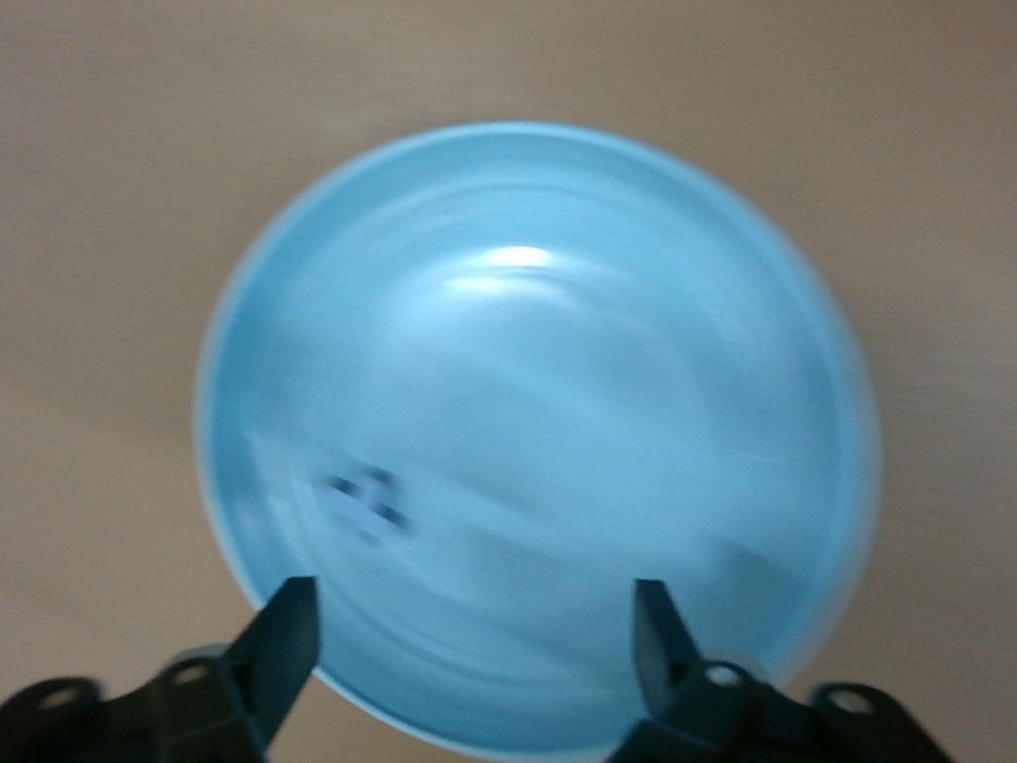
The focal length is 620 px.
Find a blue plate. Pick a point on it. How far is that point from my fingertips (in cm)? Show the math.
Where the fingertips would meet: pixel (474, 621), depth ≈ 16.4 cm
Blue plate: pixel (525, 372), depth ≈ 19.9 cm
Forward = object depth - fingertip depth = 19.9 - 16.4 = 3.5 cm
Right of the fingertips ≈ 1.4 cm
Down from the fingertips ≈ -6.7 cm
Distance = √(forward² + right² + down²) = √(3.5² + 1.4² + (-6.7)²) = 7.7 cm
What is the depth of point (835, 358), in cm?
16.2
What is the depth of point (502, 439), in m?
0.205
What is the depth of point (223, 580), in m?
0.240
